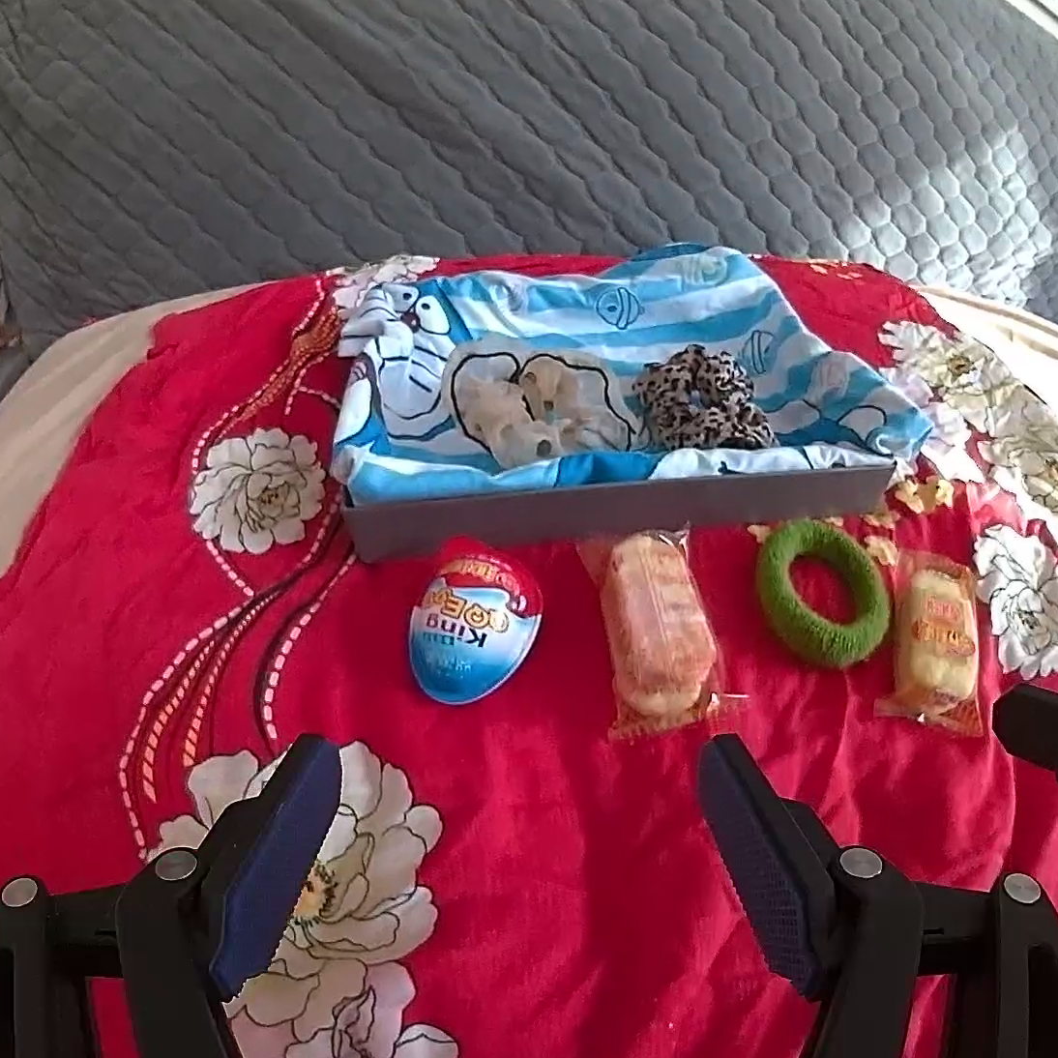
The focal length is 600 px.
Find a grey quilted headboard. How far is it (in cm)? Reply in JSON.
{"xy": [535, 97], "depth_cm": 47.7}
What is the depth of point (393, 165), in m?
0.510
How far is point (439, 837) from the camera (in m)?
0.213
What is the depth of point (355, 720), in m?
0.245
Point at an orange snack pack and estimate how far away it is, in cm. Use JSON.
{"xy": [656, 633], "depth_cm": 23.8}
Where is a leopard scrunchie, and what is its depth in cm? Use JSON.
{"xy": [704, 396], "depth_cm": 33.0}
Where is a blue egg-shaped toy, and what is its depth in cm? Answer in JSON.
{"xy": [474, 635], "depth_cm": 23.5}
